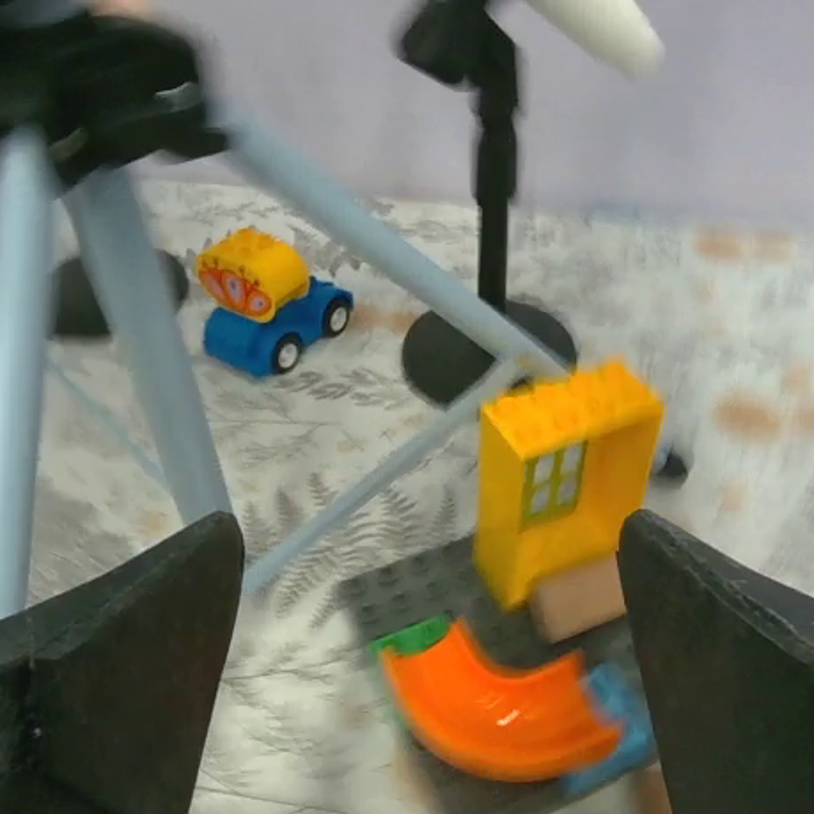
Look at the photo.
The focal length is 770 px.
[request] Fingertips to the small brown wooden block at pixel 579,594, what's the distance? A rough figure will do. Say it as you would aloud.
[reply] nineteen centimetres
